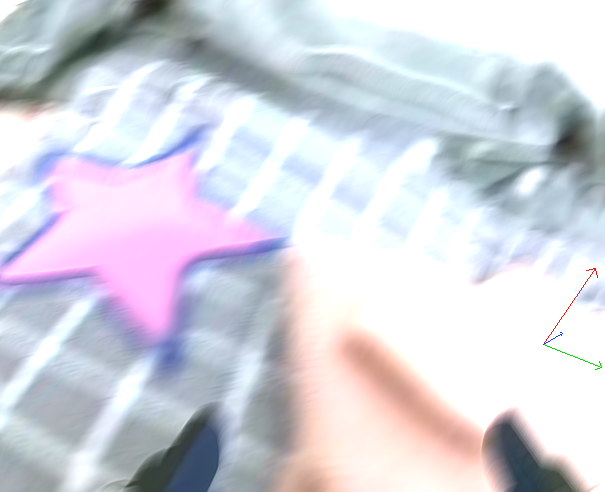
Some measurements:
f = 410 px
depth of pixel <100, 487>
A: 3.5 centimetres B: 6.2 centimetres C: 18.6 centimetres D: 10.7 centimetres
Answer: D
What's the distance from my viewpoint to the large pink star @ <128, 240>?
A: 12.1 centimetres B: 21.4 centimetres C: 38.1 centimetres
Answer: B
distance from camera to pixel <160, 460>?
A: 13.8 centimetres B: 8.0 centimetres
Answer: B
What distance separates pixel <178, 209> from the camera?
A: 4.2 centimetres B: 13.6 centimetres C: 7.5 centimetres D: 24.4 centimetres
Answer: D
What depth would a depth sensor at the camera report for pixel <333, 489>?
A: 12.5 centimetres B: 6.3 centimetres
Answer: A
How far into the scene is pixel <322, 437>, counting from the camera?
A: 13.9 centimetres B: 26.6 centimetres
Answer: A
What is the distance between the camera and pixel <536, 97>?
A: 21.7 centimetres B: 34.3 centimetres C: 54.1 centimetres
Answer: B
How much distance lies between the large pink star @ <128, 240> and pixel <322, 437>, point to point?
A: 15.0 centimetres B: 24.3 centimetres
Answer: A
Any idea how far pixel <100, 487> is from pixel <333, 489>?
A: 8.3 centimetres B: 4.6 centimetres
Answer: A
